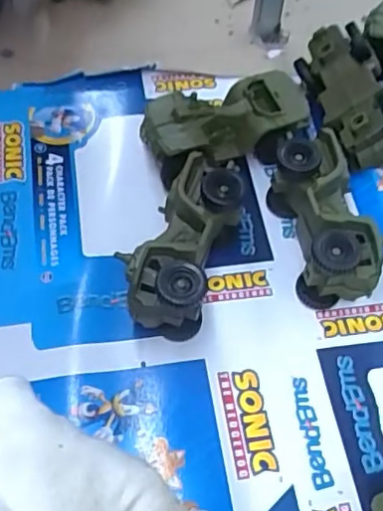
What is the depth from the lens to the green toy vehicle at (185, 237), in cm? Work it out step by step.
Edges: (204, 155), (140, 326)
True span parallel to the image plane: about 17.7 cm
Span in pixels = sqrt((204 - 140)^2 + (326 - 155)^2) = 183 px
Focal length: about 590 px
Depth = focal length * true span / span in pixels = 590 * 17.7 / 183 = 57.1 cm
